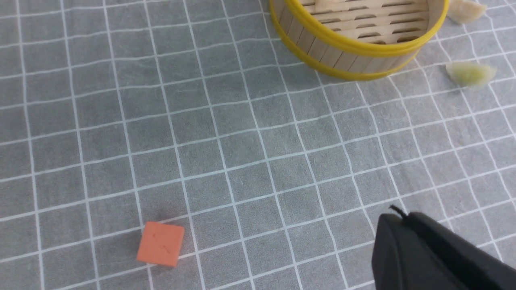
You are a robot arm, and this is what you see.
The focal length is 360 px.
width of the orange cube in scene (centimeters) ... 3.7
